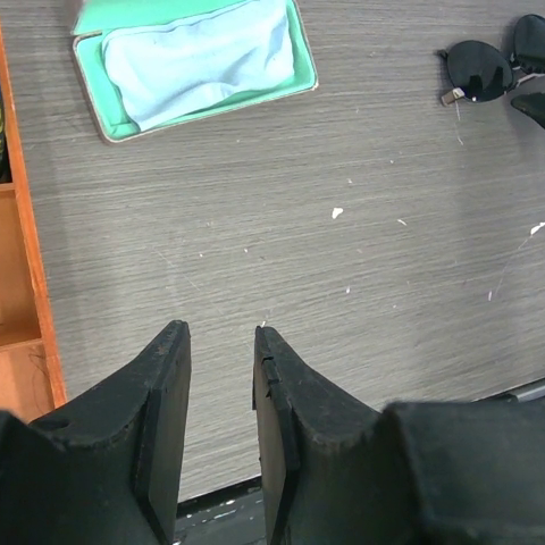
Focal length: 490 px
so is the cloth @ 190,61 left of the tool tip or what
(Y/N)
Y

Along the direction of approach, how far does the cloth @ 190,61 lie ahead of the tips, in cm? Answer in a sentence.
For the fingertips to be even with the cloth @ 190,61, the arm must advance 23.4 centimetres.

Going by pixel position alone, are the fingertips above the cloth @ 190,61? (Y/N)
N.

